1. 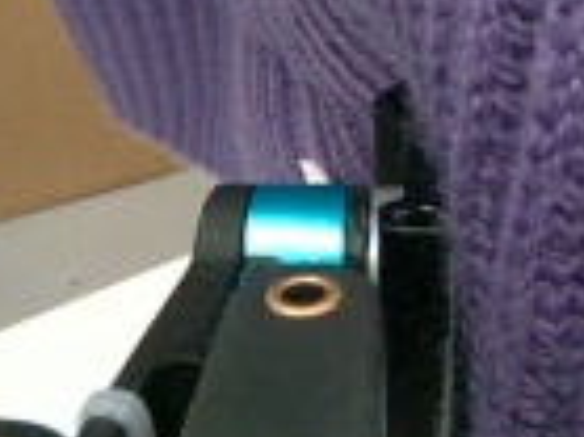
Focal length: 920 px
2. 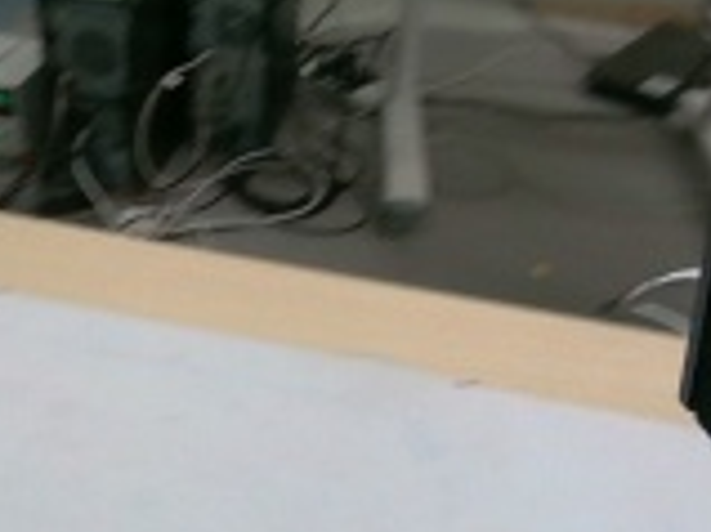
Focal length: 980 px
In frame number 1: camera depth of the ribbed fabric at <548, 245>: 0.076 metres
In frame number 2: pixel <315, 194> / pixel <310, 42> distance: 0.587 metres
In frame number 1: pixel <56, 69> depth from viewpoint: 1.760 metres
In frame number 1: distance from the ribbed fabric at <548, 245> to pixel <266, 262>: 0.024 metres
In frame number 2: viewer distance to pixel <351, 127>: 1.951 metres
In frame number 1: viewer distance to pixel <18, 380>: 0.481 metres
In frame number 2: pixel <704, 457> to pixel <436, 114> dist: 1.700 metres
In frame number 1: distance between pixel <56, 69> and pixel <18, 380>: 1.363 metres
